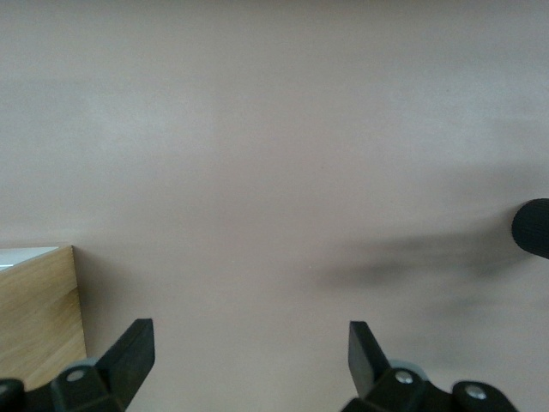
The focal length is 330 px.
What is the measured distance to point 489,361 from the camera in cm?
60.1

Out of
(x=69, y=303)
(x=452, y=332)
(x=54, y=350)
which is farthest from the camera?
(x=452, y=332)

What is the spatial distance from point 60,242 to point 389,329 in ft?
1.959

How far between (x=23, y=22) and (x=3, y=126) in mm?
167

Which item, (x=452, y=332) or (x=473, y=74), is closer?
(x=473, y=74)

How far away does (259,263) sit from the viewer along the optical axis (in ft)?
1.887

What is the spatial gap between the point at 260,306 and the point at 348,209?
23.0 centimetres

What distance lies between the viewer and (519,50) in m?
0.529

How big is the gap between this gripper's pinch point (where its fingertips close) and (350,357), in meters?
0.047

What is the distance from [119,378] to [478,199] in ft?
1.977

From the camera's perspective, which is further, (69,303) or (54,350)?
(69,303)

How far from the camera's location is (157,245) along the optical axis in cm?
57.1

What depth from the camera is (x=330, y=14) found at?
521 mm

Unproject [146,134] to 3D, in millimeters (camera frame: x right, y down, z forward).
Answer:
(-215, -120, 545)

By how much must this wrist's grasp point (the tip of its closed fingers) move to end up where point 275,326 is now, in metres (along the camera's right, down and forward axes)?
(0.009, 0.153, 0.427)

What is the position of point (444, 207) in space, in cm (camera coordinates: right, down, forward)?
(28.6, 0.0, 56.3)

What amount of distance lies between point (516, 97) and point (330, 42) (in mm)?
319

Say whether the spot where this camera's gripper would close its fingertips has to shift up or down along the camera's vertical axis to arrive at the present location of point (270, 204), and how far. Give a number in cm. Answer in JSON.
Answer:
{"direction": "up", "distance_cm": 6.4}

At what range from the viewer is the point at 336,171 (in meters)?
0.554

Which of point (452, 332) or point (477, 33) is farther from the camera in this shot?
point (452, 332)

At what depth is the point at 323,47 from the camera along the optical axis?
52.8 cm

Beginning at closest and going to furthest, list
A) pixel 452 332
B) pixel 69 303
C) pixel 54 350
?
pixel 54 350, pixel 69 303, pixel 452 332

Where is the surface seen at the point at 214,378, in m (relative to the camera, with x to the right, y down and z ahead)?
(-0.115, 0.315, 0.605)

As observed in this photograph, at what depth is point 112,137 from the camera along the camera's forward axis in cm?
54.5

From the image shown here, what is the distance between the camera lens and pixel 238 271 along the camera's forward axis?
0.577m

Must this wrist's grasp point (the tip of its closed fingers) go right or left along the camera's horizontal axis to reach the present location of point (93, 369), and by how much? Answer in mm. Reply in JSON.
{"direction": "left", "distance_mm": 59}

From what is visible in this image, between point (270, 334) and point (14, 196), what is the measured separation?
19.71 inches
